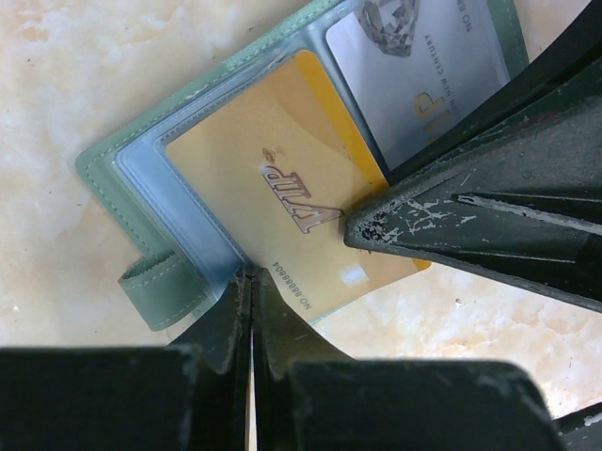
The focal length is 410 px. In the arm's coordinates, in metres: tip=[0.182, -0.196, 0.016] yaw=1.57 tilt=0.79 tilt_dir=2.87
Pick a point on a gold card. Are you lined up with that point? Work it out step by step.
Gold card: pixel (274, 162)
Spot straight below the gripper: (246, 273)
Offset right in the picture: about 0.004 m
Offset up in the picture: about 0.042 m
Picture right, in the arm's axes = (cos(yaw), sin(yaw)) = (cos(1.57), sin(1.57)) = (0.001, 1.000)
Picture up, in the arm's axes = (-sin(yaw), cos(yaw)) = (-1.000, 0.001)
Move = offset right * picture right + offset up * picture up = 0.004 * (0.001, 1.000) + 0.042 * (-1.000, 0.001) = (-0.042, 0.004) m
Target = tip + move = (0.182, -0.196) + (-0.042, 0.004) = (0.140, -0.192) m
Distance to move = sqrt((-0.042)^2 + 0.004^2) = 0.042 m
Lined up (within 0.02 m)? 0.042 >= 0.02, so no
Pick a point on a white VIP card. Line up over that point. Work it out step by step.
White VIP card: pixel (416, 47)
Spot straight below the gripper: (246, 273)
Offset right in the picture: about 0.057 m
Offset up in the picture: about 0.083 m
Picture right, in the arm's axes = (cos(yaw), sin(yaw)) = (cos(1.57), sin(1.57)) = (0.001, 1.000)
Picture up, in the arm's axes = (-sin(yaw), cos(yaw)) = (-1.000, 0.001)
Move = offset right * picture right + offset up * picture up = 0.057 * (0.001, 1.000) + 0.083 * (-1.000, 0.001) = (-0.083, 0.057) m
Target = tip + move = (0.182, -0.196) + (-0.083, 0.057) = (0.099, -0.139) m
Distance to move = sqrt((-0.083)^2 + 0.057^2) = 0.101 m
Lined up before the move (within 0.02 m)? 0.101 >= 0.02, so no
